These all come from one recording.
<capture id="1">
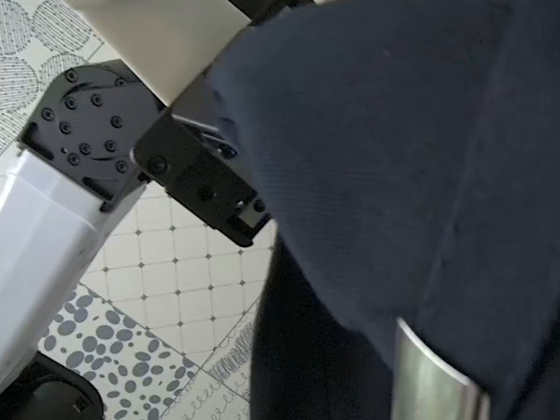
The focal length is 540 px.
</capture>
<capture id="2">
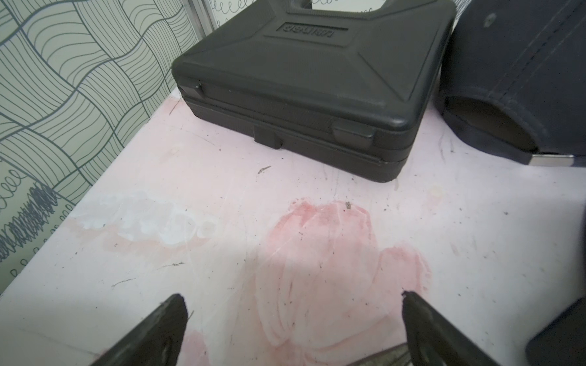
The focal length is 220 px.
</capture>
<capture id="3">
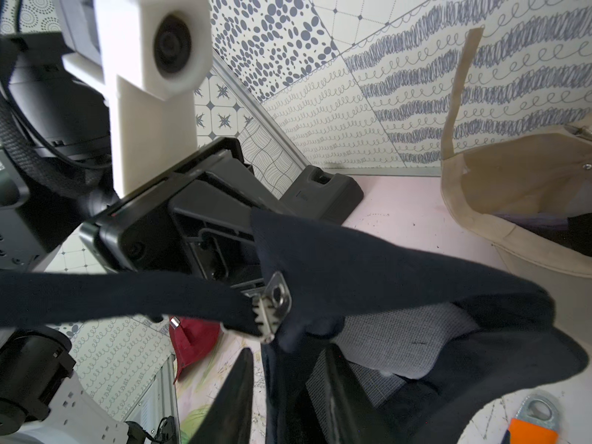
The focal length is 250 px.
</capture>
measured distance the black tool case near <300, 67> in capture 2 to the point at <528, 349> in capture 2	20.9 cm
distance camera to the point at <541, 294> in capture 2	12.6 cm
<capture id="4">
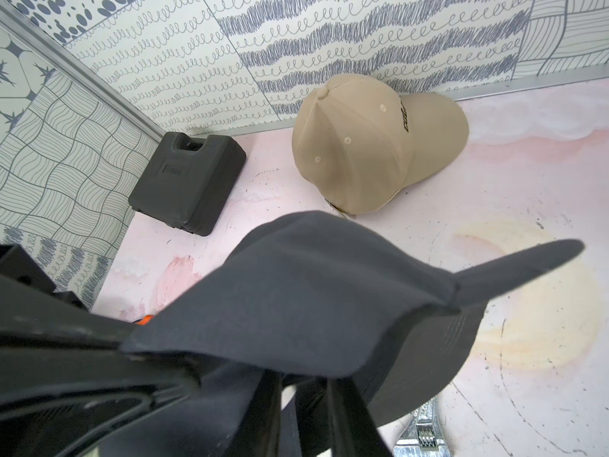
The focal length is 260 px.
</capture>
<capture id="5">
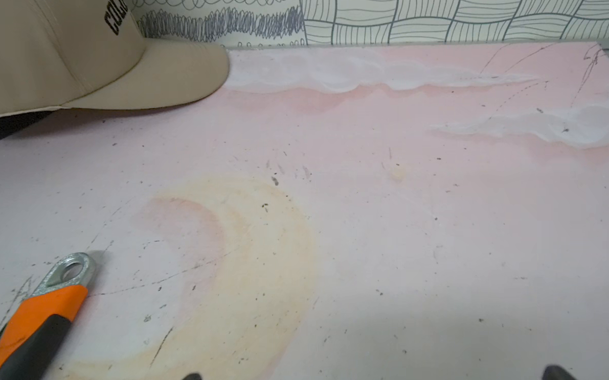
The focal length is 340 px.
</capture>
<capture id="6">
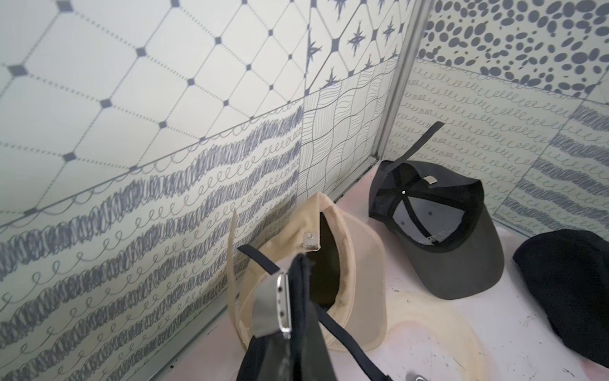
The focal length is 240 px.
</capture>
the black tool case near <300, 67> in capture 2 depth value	17.7 cm
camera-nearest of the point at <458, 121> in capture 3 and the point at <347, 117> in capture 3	The point at <458, 121> in capture 3
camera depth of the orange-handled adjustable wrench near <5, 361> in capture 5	19.1 cm
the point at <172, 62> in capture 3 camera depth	8.7 cm
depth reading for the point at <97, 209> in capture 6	19.6 cm
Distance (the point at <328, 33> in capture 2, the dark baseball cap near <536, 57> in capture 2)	14.7 cm
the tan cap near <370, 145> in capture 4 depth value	31.6 cm
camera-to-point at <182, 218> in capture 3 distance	11.3 cm
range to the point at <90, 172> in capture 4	59.8 cm
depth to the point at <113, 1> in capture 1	23.1 cm
